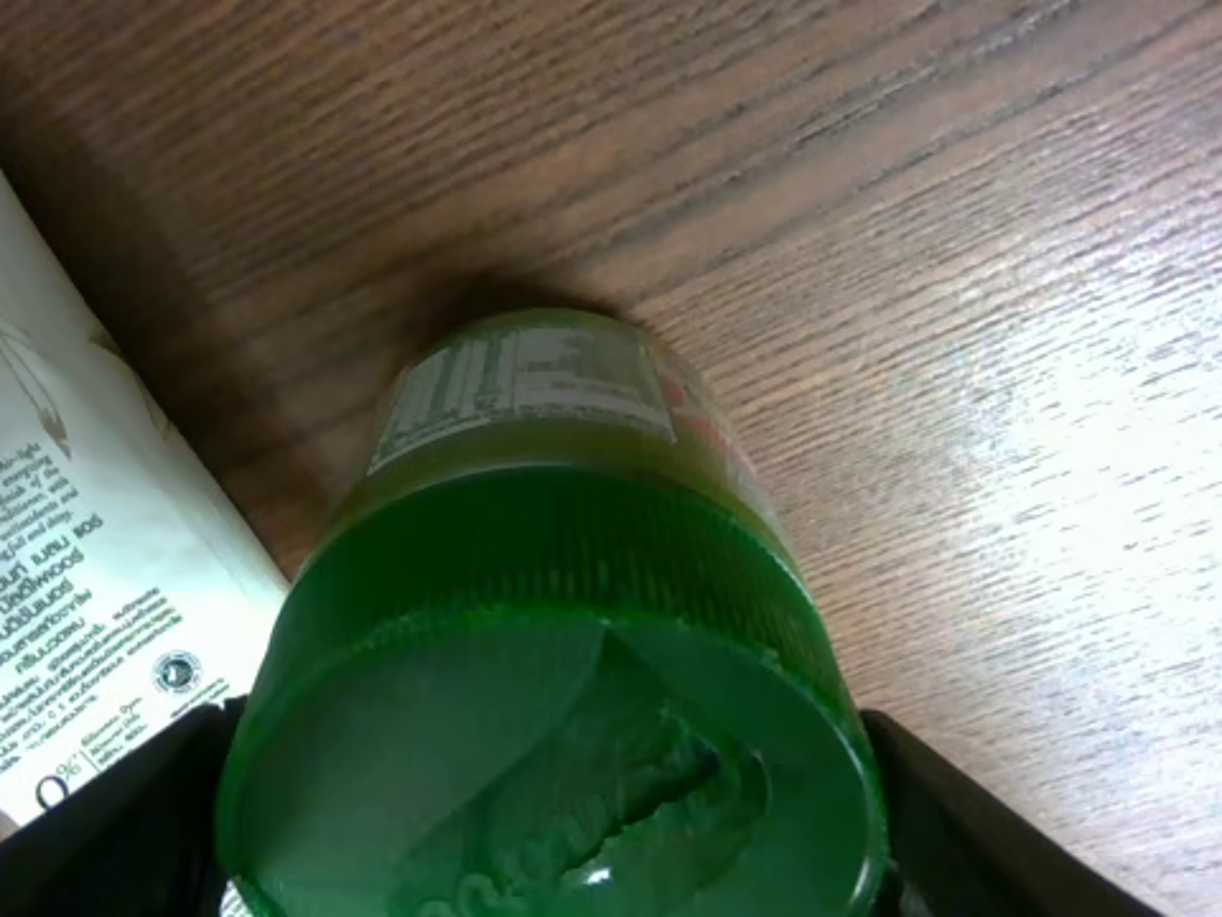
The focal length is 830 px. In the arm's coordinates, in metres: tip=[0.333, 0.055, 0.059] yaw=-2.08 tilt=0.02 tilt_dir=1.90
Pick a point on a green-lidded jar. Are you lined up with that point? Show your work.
Green-lidded jar: at (551, 737)
Going straight down, the gripper lands at: (523, 759)
Gap right in the image ≈ 0.003 m
Gap up in the image ≈ 0.021 m
Image right, in the arm's axes = (cos(yaw), sin(yaw)) = (cos(-2.08), sin(-2.08)) = (-0.487, -0.873)
Image up, in the arm's axes = (-sin(yaw), cos(yaw)) = (0.873, -0.487)
Move = gap right × image right + gap up × image up = 0.003 × (-0.487, -0.873) + 0.021 × (0.873, -0.487) = (0.017, -0.013) m
Target = tip + move = (0.333, 0.055) + (0.017, -0.013) = (0.350, 0.042) m
Length of the move = √(0.017² + (-0.013)²) = 0.021 m
Lined up (within 0.02 m)? 0.021 ≥ 0.02, so no
